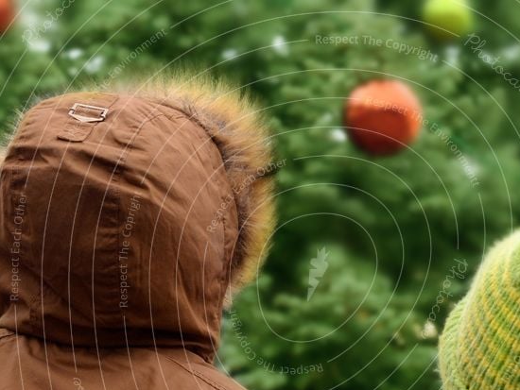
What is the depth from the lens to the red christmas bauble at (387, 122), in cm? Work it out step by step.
Edges: (342, 117), (422, 117)
Real span across the line of sight ≈ 7.9 cm
Span in the image = 422 - 342 = 80 px
Focal length ≈ 3090 px
Depth = focal length × real span / span in the image = 3090 × 7.9 / 80 = 305.1 cm
